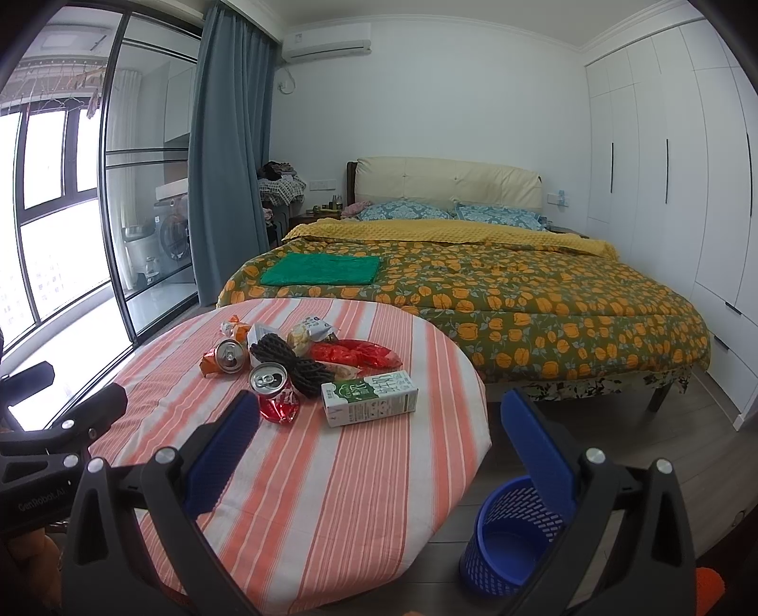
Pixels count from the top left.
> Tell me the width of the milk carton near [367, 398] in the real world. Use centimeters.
5.7 centimeters
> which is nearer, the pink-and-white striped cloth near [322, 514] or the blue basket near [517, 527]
the pink-and-white striped cloth
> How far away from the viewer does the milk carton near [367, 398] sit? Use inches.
13.8 inches
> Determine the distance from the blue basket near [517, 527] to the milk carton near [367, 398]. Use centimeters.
57.7 centimeters
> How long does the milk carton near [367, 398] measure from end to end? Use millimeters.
121 millimeters
